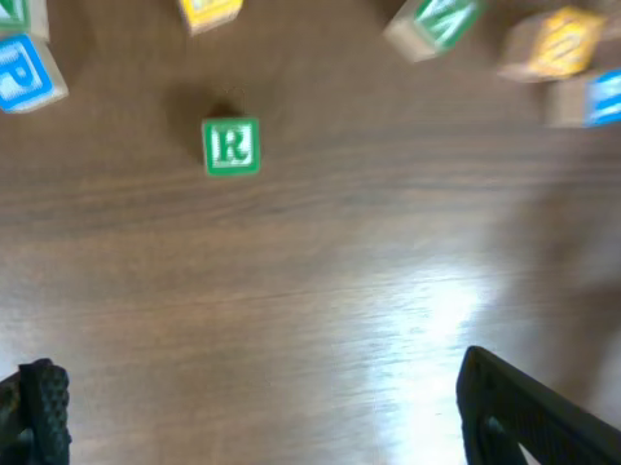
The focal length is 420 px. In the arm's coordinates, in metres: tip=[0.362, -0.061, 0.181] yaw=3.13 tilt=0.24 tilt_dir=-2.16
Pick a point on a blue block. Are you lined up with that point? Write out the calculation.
Blue block: at (617, 89)
Going straight down, the gripper lands at: (209, 212)
Gap right in the picture ≈ 0.255 m
Gap up in the picture ≈ 0.081 m
Picture right, in the arm's axes = (cos(yaw), sin(yaw)) = (cos(3.13), sin(3.13)) = (-1.000, 0.012)
Picture up, in the arm's axes = (-sin(yaw), cos(yaw)) = (-0.012, -1.000)
Move = gap right × picture right + gap up × picture up = 0.255 × (-1.000, 0.012) + 0.081 × (-0.012, -1.000) = (-0.256, -0.078) m
New position = tip + move = (0.362, -0.061) + (-0.256, -0.078) = (0.106, -0.139) m
Length of the move = √((-0.256)² + (-0.078)²) = 0.268 m
Lined up (within 0.02 m)? 0.268 ≥ 0.02, so no
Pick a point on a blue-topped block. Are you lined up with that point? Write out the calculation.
Blue-topped block: at (13, 62)
Going straight down, the gripper lands at: (209, 212)
Gap right in the picture ≈ -0.101 m
Gap up in the picture ≈ 0.087 m
Picture right, in the arm's axes = (cos(yaw), sin(yaw)) = (cos(3.13), sin(3.13)) = (-1.000, 0.012)
Picture up, in the arm's axes = (-sin(yaw), cos(yaw)) = (-0.012, -1.000)
Move = gap right × picture right + gap up × picture up = -0.101 × (-1.000, 0.012) + 0.087 × (-0.012, -1.000) = (0.100, -0.088) m
New position = tip + move = (0.362, -0.061) + (0.100, -0.088) = (0.462, -0.149) m
Length of the move = √(0.100² + (-0.088)²) = 0.133 m
Lined up (within 0.02 m)? 0.133 ≥ 0.02, so no
